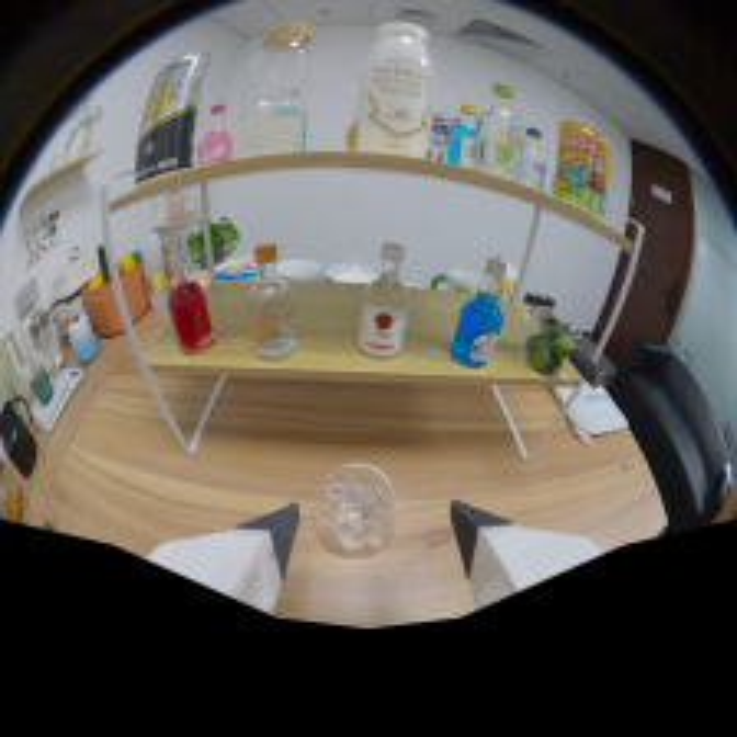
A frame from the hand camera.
What's the distance from my viewpoint to the surface at (567, 547)?
A. 124 mm
B. 61 mm
B. 61 mm
distance the white-framed two-tier rack seen at (182, 412) and the red bottle seen at (192, 314)
A. 1014 mm
B. 2088 mm
C. 493 mm
D. 239 mm
D. 239 mm
Compute the depth of the white-framed two-tier rack seen at (182, 412) in camera coordinates.
A. 380 mm
B. 216 mm
A. 380 mm
Between the red bottle seen at (192, 314) and the surface at (215, 347), which is nearer the lens?
A. the red bottle seen at (192, 314)
B. the surface at (215, 347)
A. the red bottle seen at (192, 314)
Which is nearer in depth, the orange cap seen at (268, 254) or the red label seen at (383, 314)?
A. the orange cap
B. the red label
A. the orange cap
Tell me how far into the scene the blue bottle seen at (478, 327) sits, measured from the camera.
A. 234 mm
B. 349 mm
C. 157 mm
A. 234 mm
Check: the surface at (310, 176) nearer than 900 mm to camera?
A. Yes
B. No
B. No
Depth-wise, which is further back, the surface at (452, 590) or the surface at (472, 409)?
A. the surface at (472, 409)
B. the surface at (452, 590)
A. the surface at (472, 409)
